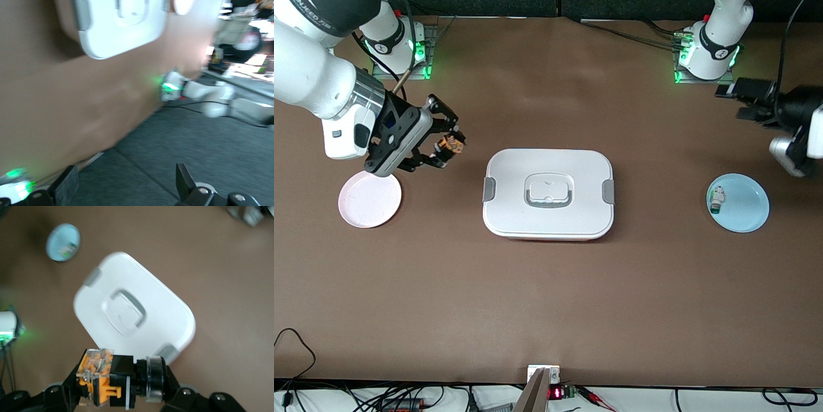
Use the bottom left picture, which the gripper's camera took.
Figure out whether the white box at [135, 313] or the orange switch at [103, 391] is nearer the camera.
That would be the orange switch.
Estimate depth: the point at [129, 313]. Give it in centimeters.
Depth: 45.3 cm.
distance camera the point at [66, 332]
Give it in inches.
The camera is 28.4 in from the point at [66, 332].
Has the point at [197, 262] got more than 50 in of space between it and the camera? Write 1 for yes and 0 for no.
0
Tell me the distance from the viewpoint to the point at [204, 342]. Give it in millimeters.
It's roughly 508 mm from the lens.
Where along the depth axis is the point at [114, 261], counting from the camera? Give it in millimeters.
504 mm from the camera.
